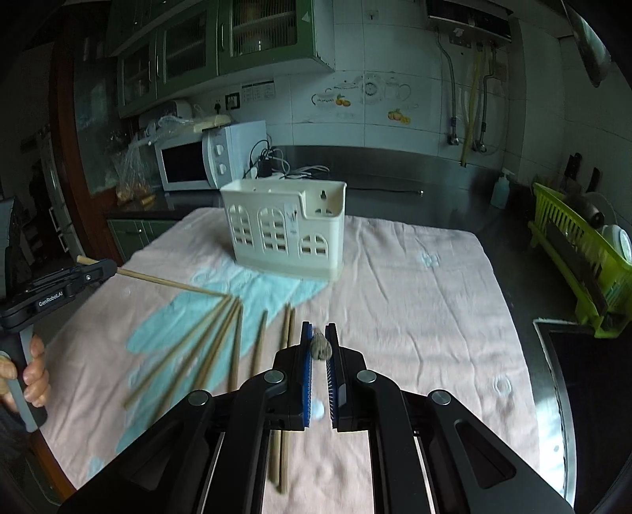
Q: From pixel (354, 144), how far is pixel (186, 127), in centimeters? Just the number.
A: 73.3
Q: quick check: pixel (313, 463) or pixel (142, 131) closer to cam?
A: pixel (313, 463)
Q: How much is the distance from pixel (380, 267) to pixel (313, 463), in centimeters? Just the number.
A: 32.4
Q: Quick one: depth of pixel (186, 127), in centimeters? Just the number.
A: 78.2
Q: Is pixel (338, 423) nearer to the point the photo was taken from than pixel (370, 475)?
A: Yes.
Q: Compare the depth of pixel (380, 267) and pixel (354, 144); which is closer to the camera?
A: pixel (380, 267)
